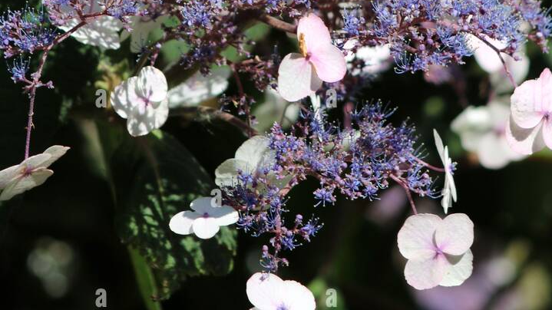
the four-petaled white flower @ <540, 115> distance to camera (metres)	0.502
